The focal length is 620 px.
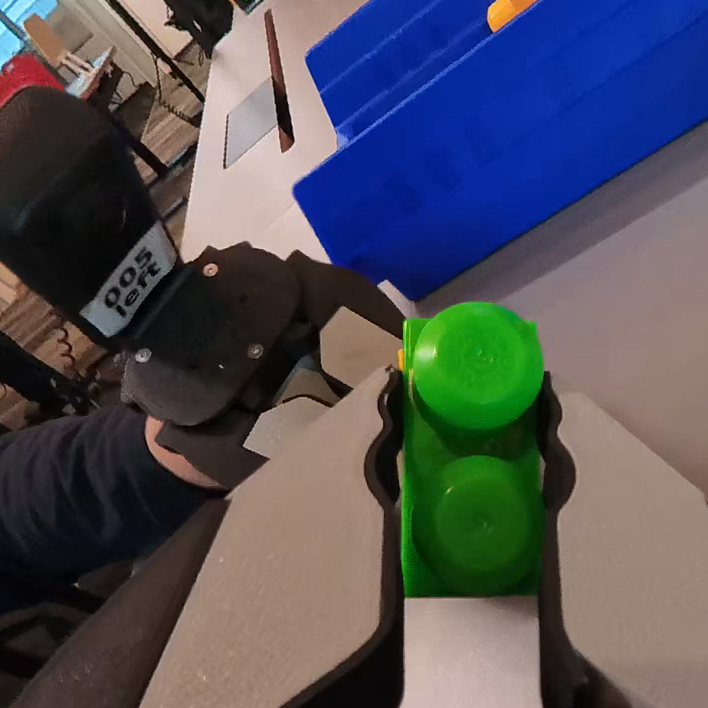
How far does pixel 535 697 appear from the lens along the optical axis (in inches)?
7.36

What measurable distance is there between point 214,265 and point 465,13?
325 millimetres

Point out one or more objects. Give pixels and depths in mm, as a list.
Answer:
- blue bin [613, 115]: 315 mm
- green block [473, 457]: 119 mm

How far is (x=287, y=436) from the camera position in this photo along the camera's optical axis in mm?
215

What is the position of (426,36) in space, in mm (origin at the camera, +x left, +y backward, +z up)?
(-59, -478, 224)

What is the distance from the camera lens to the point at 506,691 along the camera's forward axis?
0.643 feet

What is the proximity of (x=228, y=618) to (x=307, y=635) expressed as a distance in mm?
10

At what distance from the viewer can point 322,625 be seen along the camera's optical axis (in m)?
0.072

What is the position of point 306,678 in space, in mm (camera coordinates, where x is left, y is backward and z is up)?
(5, -65, -36)

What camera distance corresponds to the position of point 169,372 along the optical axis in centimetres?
23.6

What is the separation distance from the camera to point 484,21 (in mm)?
468

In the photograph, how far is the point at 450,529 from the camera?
11.6 cm

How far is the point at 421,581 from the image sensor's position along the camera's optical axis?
13.0cm
